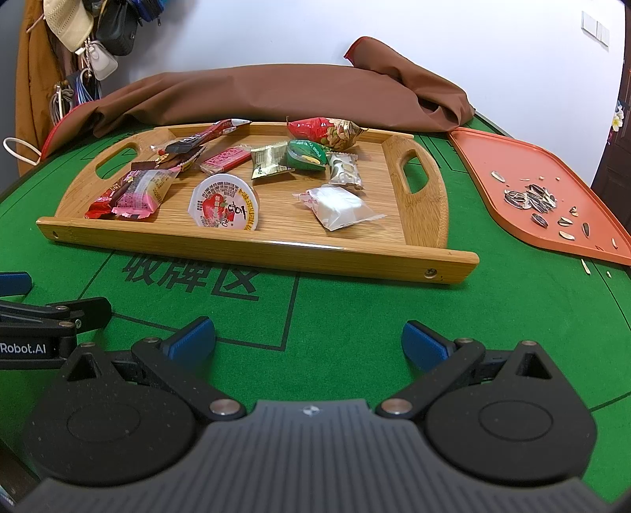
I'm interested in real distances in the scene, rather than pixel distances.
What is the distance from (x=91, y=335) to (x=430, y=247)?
227mm

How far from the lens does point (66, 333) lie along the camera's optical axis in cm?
8.5

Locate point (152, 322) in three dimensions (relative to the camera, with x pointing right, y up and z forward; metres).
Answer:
(-0.098, -0.044, 0.160)

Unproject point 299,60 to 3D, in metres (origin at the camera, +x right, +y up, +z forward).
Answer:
(-0.039, 0.647, 0.845)

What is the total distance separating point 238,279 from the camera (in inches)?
7.50

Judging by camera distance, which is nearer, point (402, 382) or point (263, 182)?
point (402, 382)

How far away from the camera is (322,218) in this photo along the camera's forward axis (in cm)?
21.6

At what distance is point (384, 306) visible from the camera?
0.577ft

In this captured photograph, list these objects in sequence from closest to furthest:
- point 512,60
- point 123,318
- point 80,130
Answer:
point 123,318
point 80,130
point 512,60

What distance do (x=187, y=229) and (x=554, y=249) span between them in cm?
32.7

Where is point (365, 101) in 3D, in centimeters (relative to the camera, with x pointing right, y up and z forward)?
(9.5, 26.3, 46.4)

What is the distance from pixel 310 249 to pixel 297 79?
0.439 metres

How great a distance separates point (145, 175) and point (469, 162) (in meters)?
0.395

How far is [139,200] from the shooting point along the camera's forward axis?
218 mm

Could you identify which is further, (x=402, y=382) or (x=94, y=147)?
(x=94, y=147)

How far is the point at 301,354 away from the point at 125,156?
0.396 m

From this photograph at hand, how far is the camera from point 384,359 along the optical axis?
14.8 centimetres

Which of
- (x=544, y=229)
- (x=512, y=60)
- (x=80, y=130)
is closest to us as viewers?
(x=544, y=229)

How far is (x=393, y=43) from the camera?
0.762 m

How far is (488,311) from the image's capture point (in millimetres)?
172

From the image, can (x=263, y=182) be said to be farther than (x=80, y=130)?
No

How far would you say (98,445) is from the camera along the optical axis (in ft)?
0.116

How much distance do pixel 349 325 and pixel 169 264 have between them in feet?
0.440
